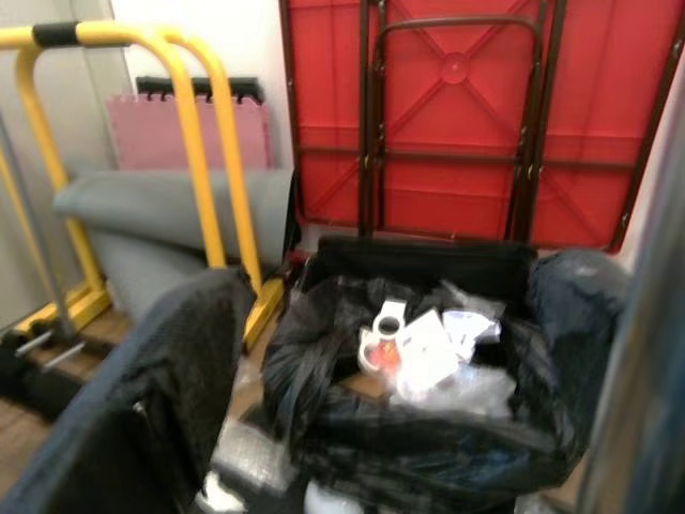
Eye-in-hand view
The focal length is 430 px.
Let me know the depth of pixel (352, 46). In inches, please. 41.8 inches.
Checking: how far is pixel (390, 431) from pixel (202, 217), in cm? 66.6 centimetres.
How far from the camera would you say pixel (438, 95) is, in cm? 104.3 centimetres.
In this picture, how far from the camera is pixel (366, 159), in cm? 111.7 centimetres.
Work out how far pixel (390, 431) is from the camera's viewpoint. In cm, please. 66.7 centimetres.
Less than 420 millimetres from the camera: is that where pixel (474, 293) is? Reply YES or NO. NO.
